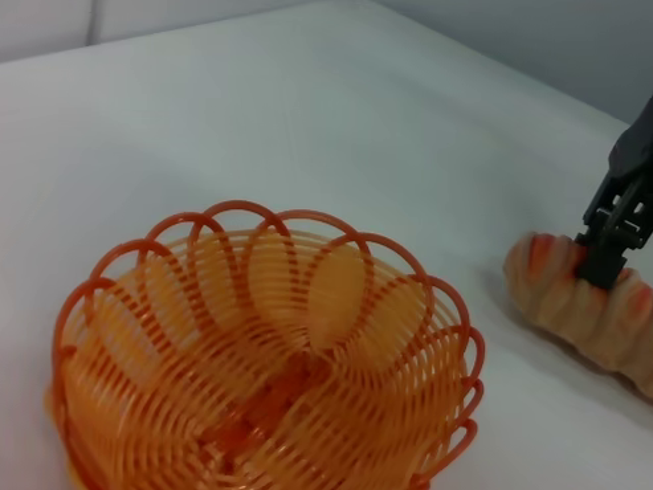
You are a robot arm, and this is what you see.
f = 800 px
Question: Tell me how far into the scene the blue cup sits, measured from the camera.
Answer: no blue cup visible

Question: Can you see the bread? Write 1 for yes and 0 for no.
Answer: 1

Question: Find the basket. Give the pixel, then the depth in cm.
Answer: (x=266, y=392), 30.5 cm

